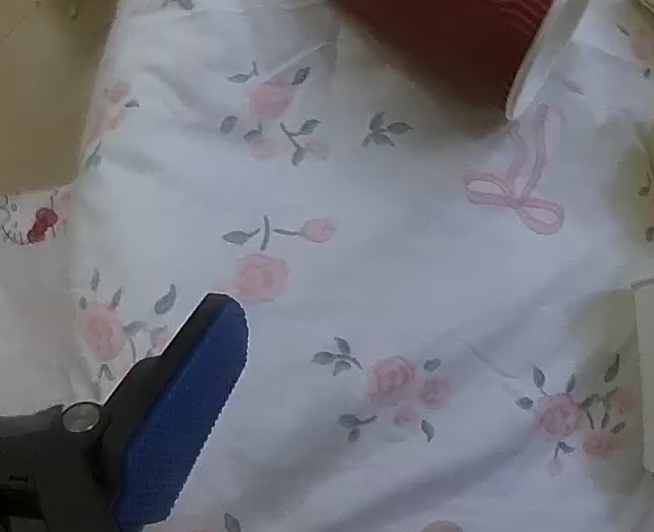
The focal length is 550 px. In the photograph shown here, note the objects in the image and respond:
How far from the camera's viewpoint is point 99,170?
227mm

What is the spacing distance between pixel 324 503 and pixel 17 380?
1.540ft

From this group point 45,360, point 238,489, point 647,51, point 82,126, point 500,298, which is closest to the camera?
point 238,489

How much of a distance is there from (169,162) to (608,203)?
195mm

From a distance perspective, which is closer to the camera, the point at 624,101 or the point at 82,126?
the point at 624,101

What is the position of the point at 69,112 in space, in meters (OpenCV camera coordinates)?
(-0.417, -0.213, 0.777)

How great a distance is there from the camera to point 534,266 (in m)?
0.219

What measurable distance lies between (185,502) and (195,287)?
82 mm

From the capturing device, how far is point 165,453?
8.8 cm

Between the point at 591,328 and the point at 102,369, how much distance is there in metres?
0.199

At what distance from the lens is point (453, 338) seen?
21.1 cm

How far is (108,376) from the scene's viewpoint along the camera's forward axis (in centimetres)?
19.8

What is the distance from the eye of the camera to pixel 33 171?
77.3 centimetres

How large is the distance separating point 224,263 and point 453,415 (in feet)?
0.346

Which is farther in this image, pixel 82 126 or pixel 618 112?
pixel 82 126

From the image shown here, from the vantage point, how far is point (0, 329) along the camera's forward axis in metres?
0.533

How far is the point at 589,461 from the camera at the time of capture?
0.201m

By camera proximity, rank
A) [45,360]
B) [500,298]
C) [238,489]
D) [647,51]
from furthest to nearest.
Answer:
1. [45,360]
2. [647,51]
3. [500,298]
4. [238,489]

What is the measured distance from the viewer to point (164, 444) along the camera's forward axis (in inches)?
3.48

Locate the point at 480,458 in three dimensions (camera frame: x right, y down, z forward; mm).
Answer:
(56, 78, 203)

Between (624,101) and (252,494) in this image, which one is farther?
(624,101)

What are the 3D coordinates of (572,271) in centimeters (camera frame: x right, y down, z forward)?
(10.3, 0.5, 21.9)
